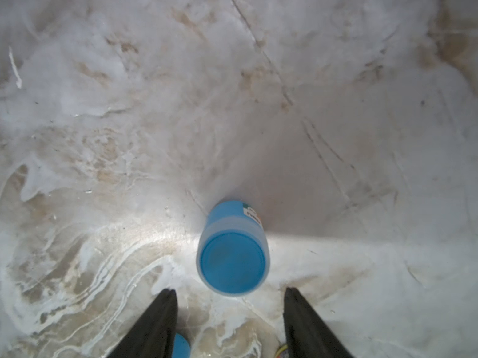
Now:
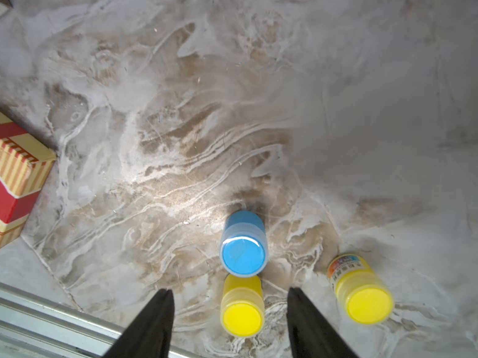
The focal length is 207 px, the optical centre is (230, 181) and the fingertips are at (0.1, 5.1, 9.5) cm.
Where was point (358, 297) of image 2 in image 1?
out of view
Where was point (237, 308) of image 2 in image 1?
out of view
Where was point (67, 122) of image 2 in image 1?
out of view
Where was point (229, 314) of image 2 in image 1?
out of view
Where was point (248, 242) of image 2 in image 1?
out of view
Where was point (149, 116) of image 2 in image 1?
[19, 266]
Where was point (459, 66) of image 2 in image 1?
[331, 121]
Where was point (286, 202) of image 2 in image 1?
[200, 309]
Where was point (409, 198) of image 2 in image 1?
[334, 269]
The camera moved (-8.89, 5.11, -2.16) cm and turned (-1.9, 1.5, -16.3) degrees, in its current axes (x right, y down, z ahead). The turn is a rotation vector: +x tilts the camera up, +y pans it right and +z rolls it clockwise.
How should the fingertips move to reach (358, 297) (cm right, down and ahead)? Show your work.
Same point in image 1: out of view, so can't triangulate
Estimated depth ≈ 14.2 cm
Right of the camera ≈ 8.8 cm
Down from the camera ≈ 7.5 cm
From the fingertips = (right, down, depth) − fingertips = (8.8, 7.5, 14.2) − (0.1, 5.1, 9.5) = (8.7, 2.4, 4.7) cm
If I closed now, would that point be between the fingertips? no
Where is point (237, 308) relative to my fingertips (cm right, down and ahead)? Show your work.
Same point in image 1: out of view, so can't triangulate
Estimated depth ≈ 15.2 cm
Right of the camera ≈ 0.5 cm
Down from the camera ≈ 8.7 cm
From the fingertips = (right, down, depth) − fingertips = (0.5, 8.7, 15.2) − (0.1, 5.1, 9.5) = (0.4, 3.6, 5.7) cm
If I closed now, would that point be between the fingertips? no
